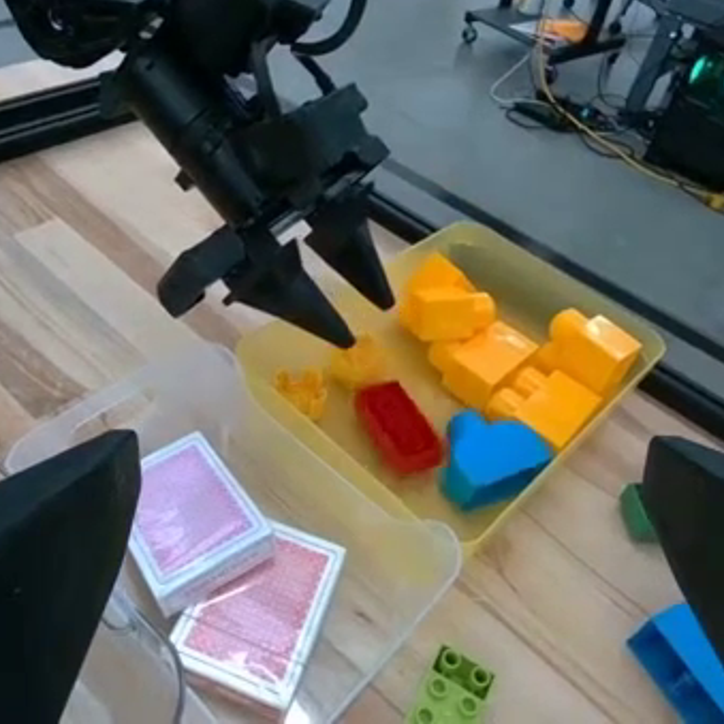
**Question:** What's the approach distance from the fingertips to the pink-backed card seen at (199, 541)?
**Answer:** 8.0 in.

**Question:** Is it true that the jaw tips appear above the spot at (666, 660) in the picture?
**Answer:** Yes.

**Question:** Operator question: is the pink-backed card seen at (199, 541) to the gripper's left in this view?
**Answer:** Yes.

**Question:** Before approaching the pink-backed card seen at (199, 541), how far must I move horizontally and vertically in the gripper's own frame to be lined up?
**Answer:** Left 3.1 in, down 6.6 in.

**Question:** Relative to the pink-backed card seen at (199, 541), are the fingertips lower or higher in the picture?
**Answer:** Higher.

